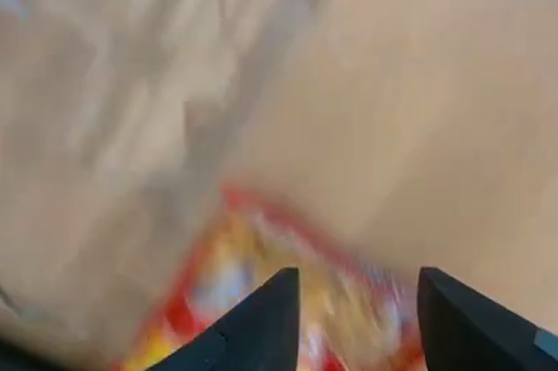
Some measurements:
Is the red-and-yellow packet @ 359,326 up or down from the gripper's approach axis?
down
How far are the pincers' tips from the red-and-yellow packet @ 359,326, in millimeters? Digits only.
130
